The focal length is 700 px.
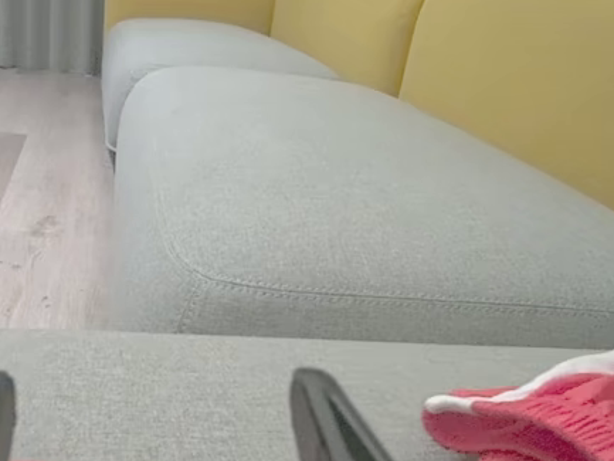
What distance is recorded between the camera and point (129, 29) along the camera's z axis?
7.316ft

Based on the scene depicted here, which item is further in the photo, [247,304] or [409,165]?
[409,165]

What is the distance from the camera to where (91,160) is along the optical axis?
195.0 cm

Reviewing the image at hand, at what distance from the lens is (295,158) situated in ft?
2.590

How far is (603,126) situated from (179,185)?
0.605 meters

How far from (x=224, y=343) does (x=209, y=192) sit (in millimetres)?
338

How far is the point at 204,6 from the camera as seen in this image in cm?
266.3

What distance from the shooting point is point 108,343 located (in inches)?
13.18

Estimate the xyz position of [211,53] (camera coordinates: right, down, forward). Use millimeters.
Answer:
(-238, -435, 1787)

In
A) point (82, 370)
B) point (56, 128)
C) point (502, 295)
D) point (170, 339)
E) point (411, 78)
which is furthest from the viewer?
point (56, 128)

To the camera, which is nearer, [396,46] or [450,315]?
[450,315]

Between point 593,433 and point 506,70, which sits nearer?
point 593,433

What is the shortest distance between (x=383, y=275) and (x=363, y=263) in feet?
0.061

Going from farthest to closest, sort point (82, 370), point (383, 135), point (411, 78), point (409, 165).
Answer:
point (411, 78) > point (383, 135) > point (409, 165) > point (82, 370)

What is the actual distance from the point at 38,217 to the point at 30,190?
0.620ft

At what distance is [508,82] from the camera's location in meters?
1.263

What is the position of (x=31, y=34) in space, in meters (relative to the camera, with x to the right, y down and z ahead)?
(-1.299, -0.945, 3.274)

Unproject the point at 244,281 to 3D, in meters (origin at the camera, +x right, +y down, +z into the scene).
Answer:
(-0.048, 0.040, 0.549)

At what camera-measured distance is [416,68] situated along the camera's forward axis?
160.6 centimetres

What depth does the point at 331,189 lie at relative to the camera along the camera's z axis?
0.704m

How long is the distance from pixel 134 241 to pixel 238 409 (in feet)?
1.454

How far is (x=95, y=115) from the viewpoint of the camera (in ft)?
8.299

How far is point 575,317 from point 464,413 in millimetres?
389
